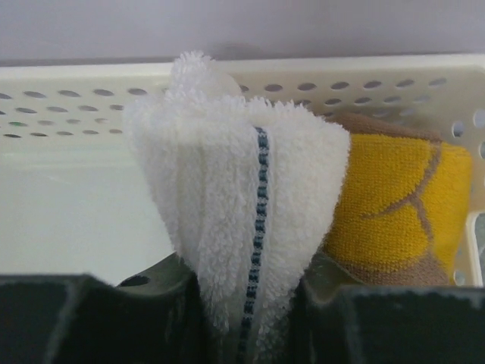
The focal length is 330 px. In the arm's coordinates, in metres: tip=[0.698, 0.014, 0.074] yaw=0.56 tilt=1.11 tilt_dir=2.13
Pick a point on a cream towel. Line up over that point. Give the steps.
Cream towel: at (233, 189)
Going straight down, the gripper lands at: (259, 222)
Offset right in the image ~ -0.004 m
Offset up in the image ~ 0.000 m
Image right, in the arm's axes = (cos(yaw), sin(yaw)) = (cos(0.56), sin(0.56)) = (0.847, 0.531)
Image up, in the arm's axes = (-sin(yaw), cos(yaw)) = (-0.531, 0.847)
Move = offset right * image right + offset up * image up = -0.004 * (0.847, 0.531) + 0.000 * (-0.531, 0.847) = (-0.003, -0.002) m
New position = tip + move = (0.698, 0.014) + (-0.003, -0.002) = (0.695, 0.012) m
Length of the move = sqrt((-0.003)**2 + (-0.002)**2) = 0.004 m
Lined up before the move (within 0.02 m)? 0.004 < 0.02, so yes
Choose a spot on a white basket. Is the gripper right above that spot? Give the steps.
White basket: at (408, 76)
Going straight down, the gripper lands at: (259, 222)
Offset right in the image ~ 0.061 m
Offset up in the image ~ 0.058 m
Image right, in the arm's axes = (cos(yaw), sin(yaw)) = (cos(0.56), sin(0.56)) = (0.847, 0.531)
Image up, in the arm's axes = (-sin(yaw), cos(yaw)) = (-0.531, 0.847)
Move = offset right * image right + offset up * image up = 0.061 * (0.847, 0.531) + 0.058 * (-0.531, 0.847) = (0.021, 0.082) m
New position = tip + move = (0.698, 0.014) + (0.021, 0.082) = (0.719, 0.096) m
Length of the move = sqrt(0.021**2 + 0.082**2) = 0.085 m
Lined up (within 0.02 m)? 0.085 >= 0.02, so no
